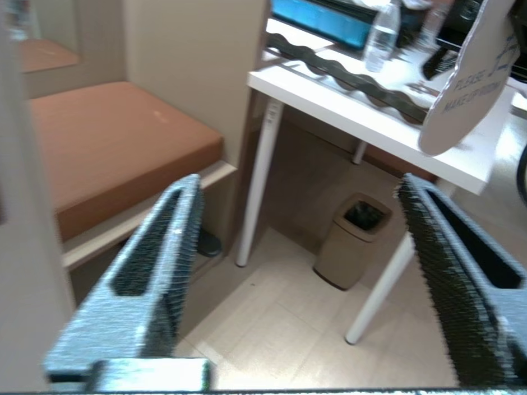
Q1. What would you say the width of the small bin is? Answer in cm. Leave out the unit.
A1. 16

Q2. How far does the small bin extend at its longest? Answer in cm. Leave out the unit.
A2. 35

